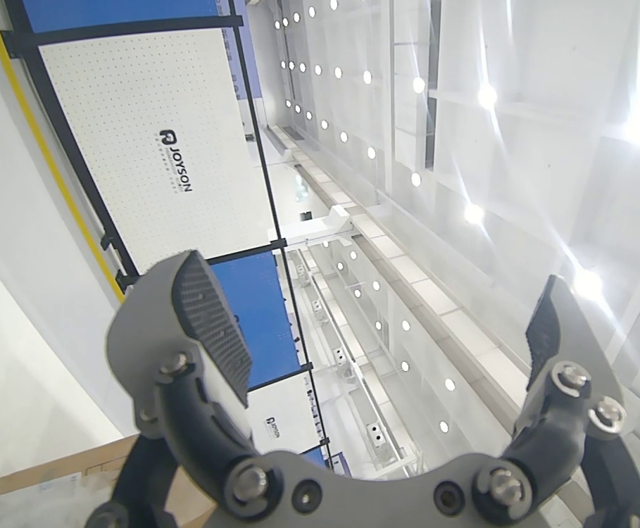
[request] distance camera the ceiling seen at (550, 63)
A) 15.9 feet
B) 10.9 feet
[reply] B)
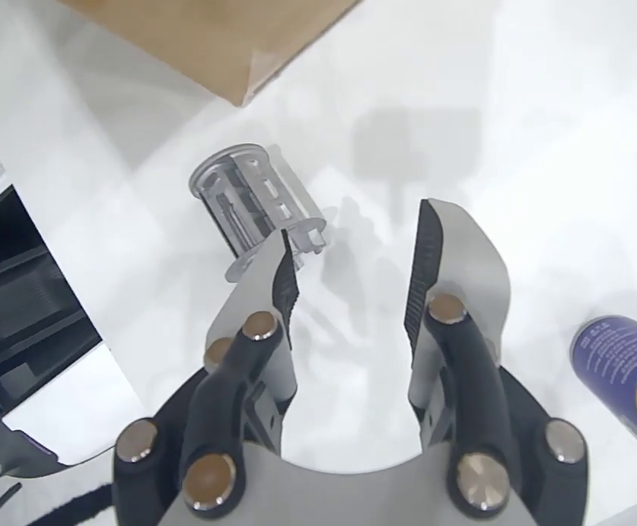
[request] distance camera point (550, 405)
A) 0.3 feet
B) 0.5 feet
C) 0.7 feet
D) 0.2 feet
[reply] C)
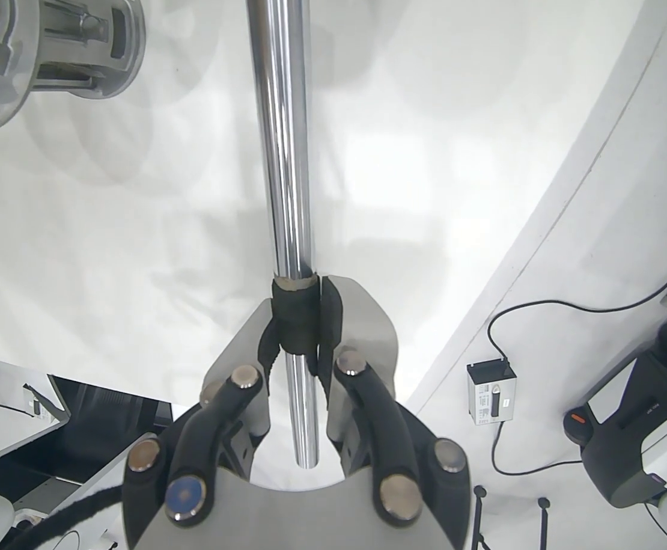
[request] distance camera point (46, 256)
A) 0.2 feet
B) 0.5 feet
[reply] B)
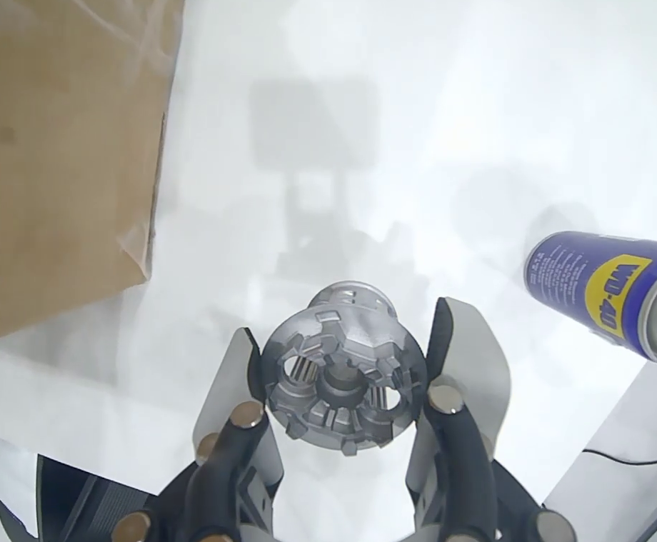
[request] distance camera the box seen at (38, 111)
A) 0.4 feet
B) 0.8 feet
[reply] A)
